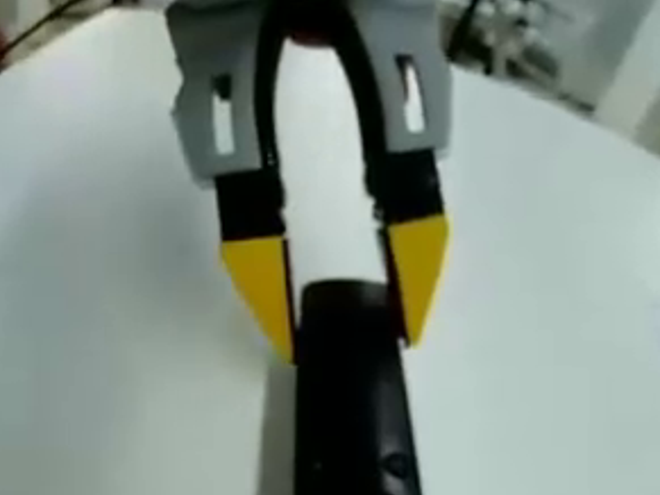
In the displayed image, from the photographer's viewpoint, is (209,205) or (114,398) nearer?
(114,398)

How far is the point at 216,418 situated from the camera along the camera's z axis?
0.533 feet

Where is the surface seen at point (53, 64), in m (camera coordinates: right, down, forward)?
(-0.273, -0.197, 0.399)

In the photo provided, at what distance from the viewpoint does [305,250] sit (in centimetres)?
24.6

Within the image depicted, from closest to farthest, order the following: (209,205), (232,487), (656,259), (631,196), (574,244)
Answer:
(232,487), (209,205), (574,244), (656,259), (631,196)

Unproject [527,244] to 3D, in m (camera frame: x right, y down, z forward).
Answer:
(0.134, -0.006, 0.310)

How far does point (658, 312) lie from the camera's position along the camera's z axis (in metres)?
0.297

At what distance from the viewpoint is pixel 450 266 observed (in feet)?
0.868

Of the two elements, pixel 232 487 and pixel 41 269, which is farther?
pixel 41 269

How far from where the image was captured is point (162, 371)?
0.567 ft

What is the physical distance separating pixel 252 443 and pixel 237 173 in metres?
0.093

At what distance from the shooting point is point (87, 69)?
395 millimetres

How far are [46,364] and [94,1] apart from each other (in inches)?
149.62

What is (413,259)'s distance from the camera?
16.0 centimetres

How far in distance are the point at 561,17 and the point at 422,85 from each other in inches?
82.60

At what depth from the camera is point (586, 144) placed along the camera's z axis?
1.872ft

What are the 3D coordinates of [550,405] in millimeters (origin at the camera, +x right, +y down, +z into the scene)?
(105, 72, 202)

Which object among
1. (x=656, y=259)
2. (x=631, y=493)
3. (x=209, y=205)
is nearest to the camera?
(x=631, y=493)

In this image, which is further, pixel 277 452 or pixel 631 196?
pixel 631 196

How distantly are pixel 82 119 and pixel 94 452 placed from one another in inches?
10.36

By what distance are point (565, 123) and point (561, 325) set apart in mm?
476

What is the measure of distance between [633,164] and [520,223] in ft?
1.341

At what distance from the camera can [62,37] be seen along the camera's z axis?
473mm
